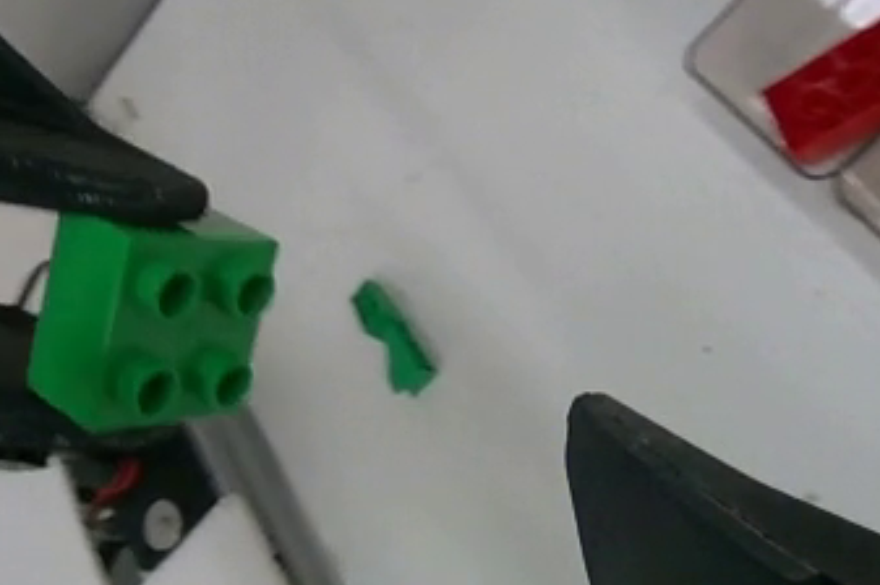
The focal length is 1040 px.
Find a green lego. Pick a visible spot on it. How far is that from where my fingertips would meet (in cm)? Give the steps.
Where the fingertips would meet: at (269, 420), depth: about 14.9 cm
Green lego: at (152, 312), depth: about 15.6 cm
Ahead = object depth - fingertip depth = 15.6 - 14.9 = 0.7 cm
Right of the fingertips: about -1.8 cm
Down from the fingertips: about -1.5 cm
Distance = sqrt(ahead^2 + right^2 + down^2) = sqrt(0.7^2 + (-1.8)^2 + (-1.5)^2) = 2.4 cm
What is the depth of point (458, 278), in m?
0.52
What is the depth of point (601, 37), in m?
0.49
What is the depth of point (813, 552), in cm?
8.6
